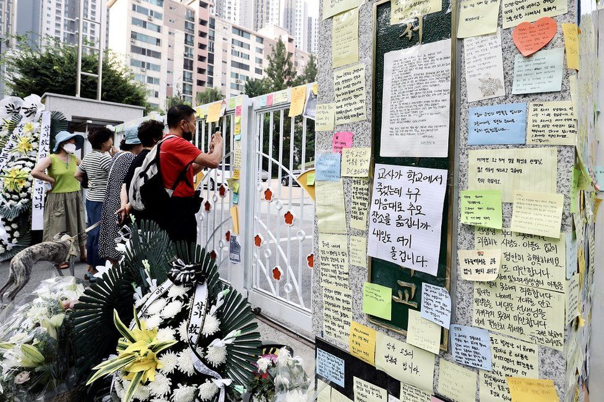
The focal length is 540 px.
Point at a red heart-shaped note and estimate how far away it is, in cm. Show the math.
Position in the image: (534, 34)
Edges: (516, 45), (556, 23)
Size in pixels = sqrt((556 - 516)^2 + (45 - 23)^2) = 46 px
Physical size ≈ 11.0 cm
Distance = focal length * physical size / size in pixels = 540 * 11.0 / 46 = 129.1 cm
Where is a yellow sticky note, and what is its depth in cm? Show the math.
Position in the image: (537, 213)
Edges: (512, 210), (561, 216)
Size in pixels = sqrt((561 - 512)^2 + (216 - 210)^2) = 49 px
Physical size ≈ 11.9 cm
Distance = focal length * physical size / size in pixels = 540 * 11.9 / 49 = 131.1 cm
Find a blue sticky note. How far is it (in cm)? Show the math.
Position in the image: (497, 124)
Edges: (468, 129), (526, 120)
Size in pixels = sqrt((526 - 468)^2 + (129 - 120)^2) = 59 px
Physical size ≈ 14.9 cm
Distance = focal length * physical size / size in pixels = 540 * 14.9 / 59 = 136.4 cm
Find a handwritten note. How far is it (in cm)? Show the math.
Position in the image: (416, 101)
Edges: (410, 155), (424, 44)
Size in pixels = sqrt((424 - 410)^2 + (155 - 44)^2) = 112 px
Physical size ≈ 31.7 cm
Distance = focal length * physical size / size in pixels = 540 * 31.7 / 112 = 152.8 cm
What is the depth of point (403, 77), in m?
1.571
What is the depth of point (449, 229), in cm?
146.9
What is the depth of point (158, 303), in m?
1.412
